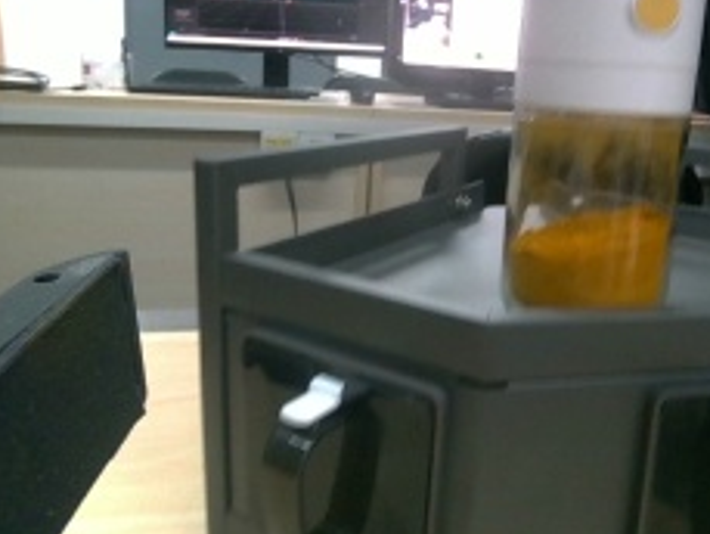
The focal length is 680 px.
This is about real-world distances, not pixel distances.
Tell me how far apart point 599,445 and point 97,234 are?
1.50m

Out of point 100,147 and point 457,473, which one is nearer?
point 457,473

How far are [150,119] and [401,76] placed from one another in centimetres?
73.5

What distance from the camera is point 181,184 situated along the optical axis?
1570 millimetres

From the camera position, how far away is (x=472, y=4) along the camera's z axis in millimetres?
1830

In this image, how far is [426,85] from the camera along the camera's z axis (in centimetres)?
195.4

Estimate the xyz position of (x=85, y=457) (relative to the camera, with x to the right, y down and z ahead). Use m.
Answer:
(-0.033, 0.023, 0.086)

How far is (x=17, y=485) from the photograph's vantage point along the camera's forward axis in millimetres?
72

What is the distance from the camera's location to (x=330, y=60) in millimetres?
1961

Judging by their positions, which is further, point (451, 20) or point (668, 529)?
point (451, 20)

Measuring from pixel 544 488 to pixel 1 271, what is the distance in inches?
61.55

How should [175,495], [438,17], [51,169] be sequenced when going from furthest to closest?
1. [438,17]
2. [51,169]
3. [175,495]

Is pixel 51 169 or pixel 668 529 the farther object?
pixel 51 169

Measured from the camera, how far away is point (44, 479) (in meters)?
0.08

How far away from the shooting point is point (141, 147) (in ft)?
5.01

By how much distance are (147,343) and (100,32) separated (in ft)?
11.22

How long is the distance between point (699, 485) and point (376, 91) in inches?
70.09

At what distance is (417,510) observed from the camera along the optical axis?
244 millimetres

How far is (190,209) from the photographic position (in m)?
1.59

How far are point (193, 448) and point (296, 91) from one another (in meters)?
1.50

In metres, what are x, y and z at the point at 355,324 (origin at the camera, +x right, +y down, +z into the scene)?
(0.001, 0.020, 0.243)

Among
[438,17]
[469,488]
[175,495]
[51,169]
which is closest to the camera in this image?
[469,488]

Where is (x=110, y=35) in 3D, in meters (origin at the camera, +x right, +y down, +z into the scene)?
(-1.269, -1.206, 3.518)
